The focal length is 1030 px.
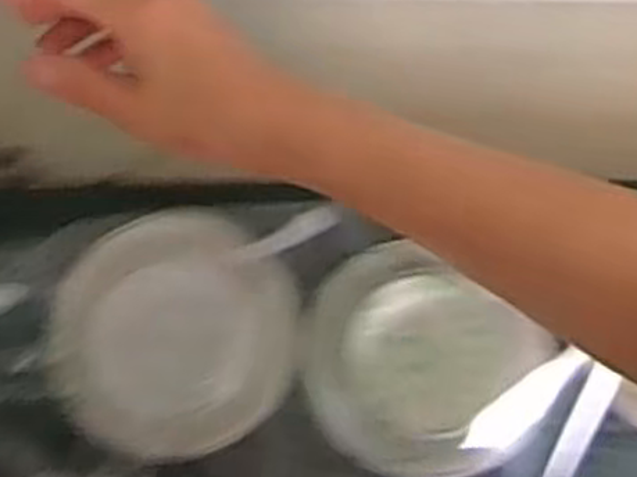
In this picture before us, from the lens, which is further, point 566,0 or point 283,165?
point 566,0

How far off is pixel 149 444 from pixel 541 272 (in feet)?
0.63

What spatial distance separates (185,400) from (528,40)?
1.084 ft

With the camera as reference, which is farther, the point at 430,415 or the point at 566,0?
the point at 566,0

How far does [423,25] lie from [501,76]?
2.39 inches

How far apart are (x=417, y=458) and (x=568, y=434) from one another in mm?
71

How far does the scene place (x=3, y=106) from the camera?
2.128ft

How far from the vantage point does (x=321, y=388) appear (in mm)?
501

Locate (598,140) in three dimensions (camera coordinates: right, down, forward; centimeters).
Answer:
(17.9, -6.3, 66.4)

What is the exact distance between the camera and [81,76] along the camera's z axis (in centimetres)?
42.1

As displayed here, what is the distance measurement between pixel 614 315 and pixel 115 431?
0.22 metres

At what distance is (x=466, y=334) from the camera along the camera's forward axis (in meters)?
0.48

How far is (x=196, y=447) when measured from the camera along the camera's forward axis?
0.47 metres

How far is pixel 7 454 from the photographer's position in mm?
496

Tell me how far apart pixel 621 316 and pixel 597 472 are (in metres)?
0.17

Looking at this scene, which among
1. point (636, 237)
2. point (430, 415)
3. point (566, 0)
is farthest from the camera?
point (566, 0)

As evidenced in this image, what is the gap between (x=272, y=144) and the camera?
0.41m

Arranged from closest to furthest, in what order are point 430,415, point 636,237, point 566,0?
point 636,237 < point 430,415 < point 566,0

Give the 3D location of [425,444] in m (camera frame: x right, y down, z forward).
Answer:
(0.049, 0.093, 0.481)

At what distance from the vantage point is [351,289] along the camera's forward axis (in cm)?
51.2

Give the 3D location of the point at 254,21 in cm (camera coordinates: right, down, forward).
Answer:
(-4.0, -13.8, 64.3)

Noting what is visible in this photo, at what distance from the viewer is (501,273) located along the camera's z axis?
1.391 feet

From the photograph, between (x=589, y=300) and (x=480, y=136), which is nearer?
(x=589, y=300)
